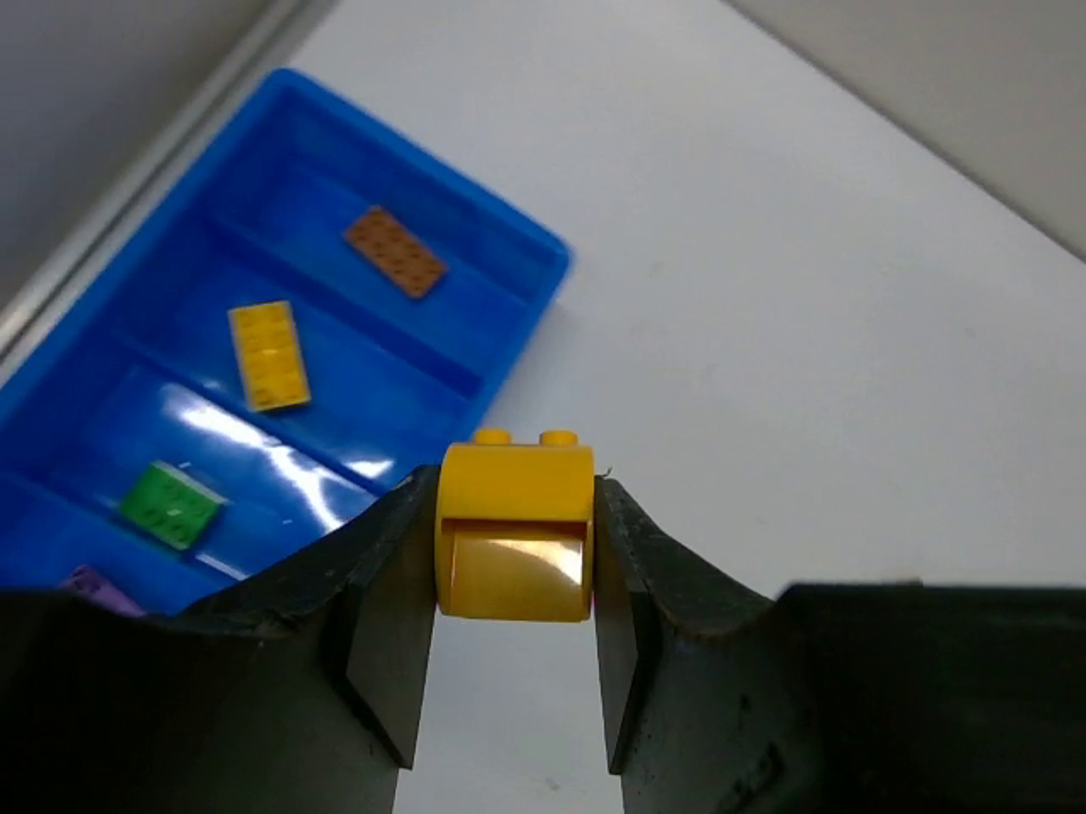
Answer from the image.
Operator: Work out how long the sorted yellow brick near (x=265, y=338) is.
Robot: 6.2cm.
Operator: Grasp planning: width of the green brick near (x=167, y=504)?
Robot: I'd estimate 4.3cm.
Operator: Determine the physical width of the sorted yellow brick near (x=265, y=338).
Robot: Around 3.5cm, I'd say.
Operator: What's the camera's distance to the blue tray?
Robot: The depth is 38.0cm.
